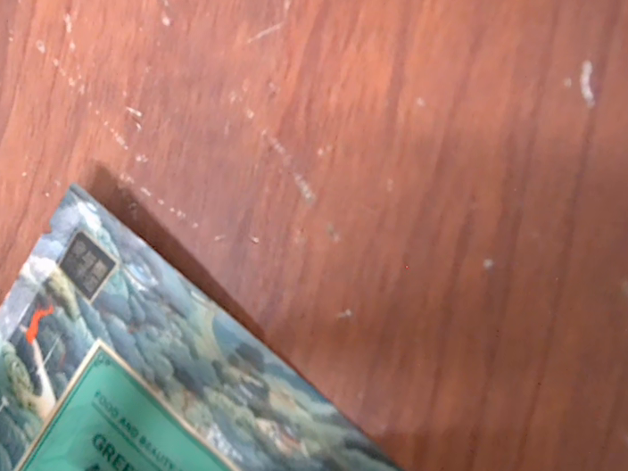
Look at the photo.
Operator: Estimate how far pixel (169, 156) lies from pixel (78, 346) in the physical scene.
Robot: 3.9 cm
Operator: How far do you reckon pixel (430, 414) is from pixel (584, 128)?
Robot: 4.4 cm
Operator: Check whether the distance from the camera to pixel (584, 128) is below 20 cm.
Robot: yes
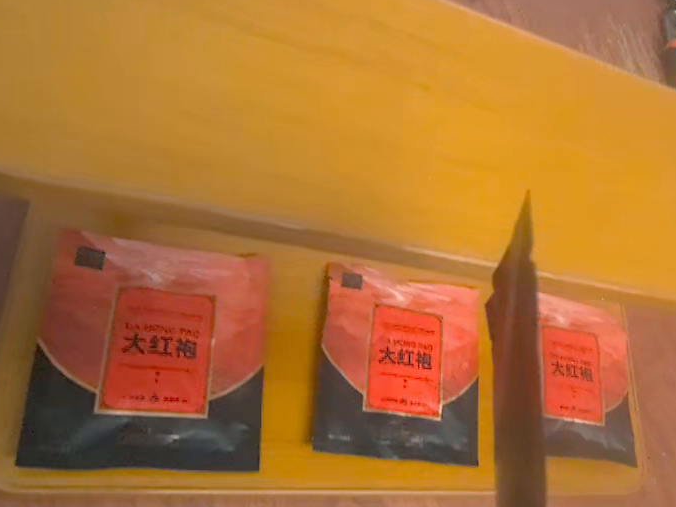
Operator: Estimate how far pixel (46, 50) lies from pixel (47, 445) in the physical scene.
Robot: 14.7 cm
Operator: How far do you reckon pixel (632, 394) is from pixel (674, 350)?
Robot: 5.6 cm
Operator: Check whether the distance from the camera to pixel (632, 394) is below 80 cm.
Robot: yes
